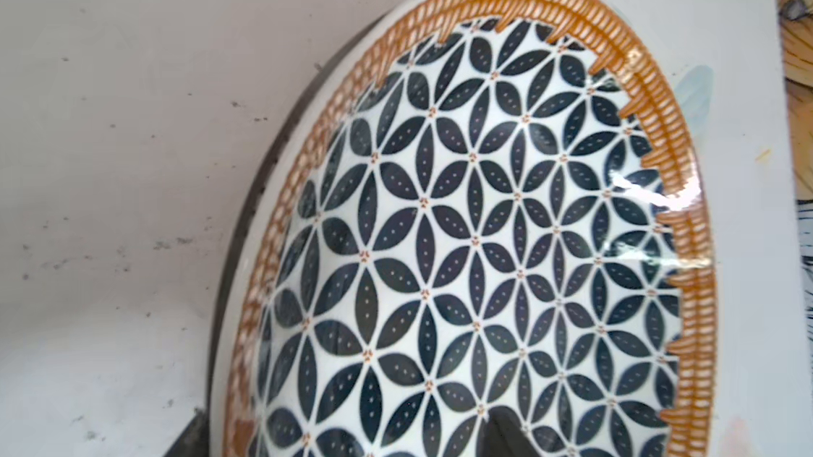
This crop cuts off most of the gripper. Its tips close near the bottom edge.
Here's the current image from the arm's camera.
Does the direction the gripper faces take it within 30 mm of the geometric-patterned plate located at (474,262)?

No

